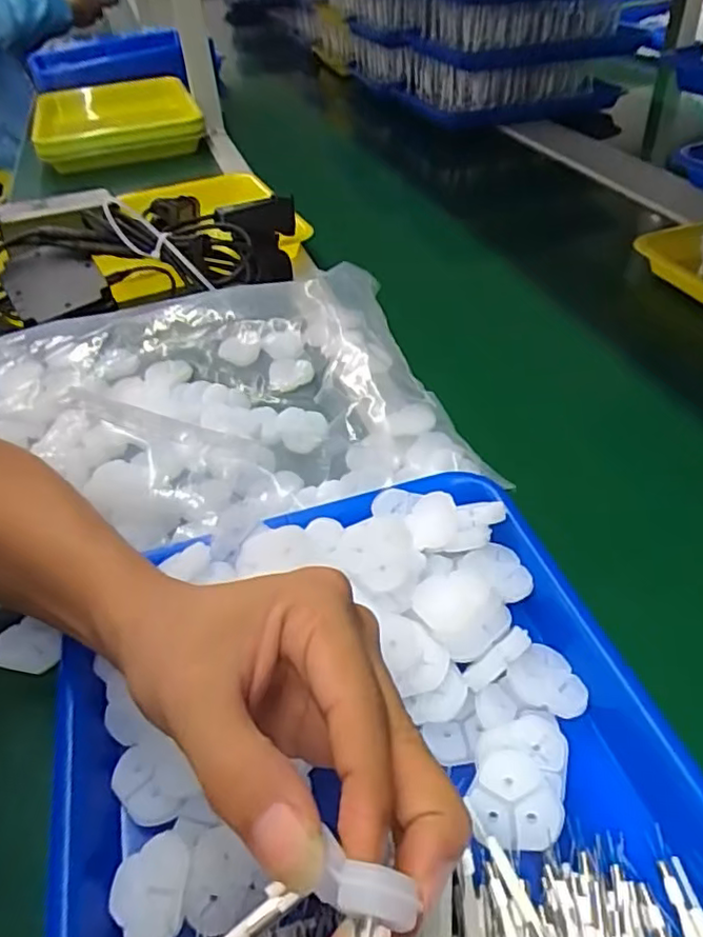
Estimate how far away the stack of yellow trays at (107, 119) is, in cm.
108.4
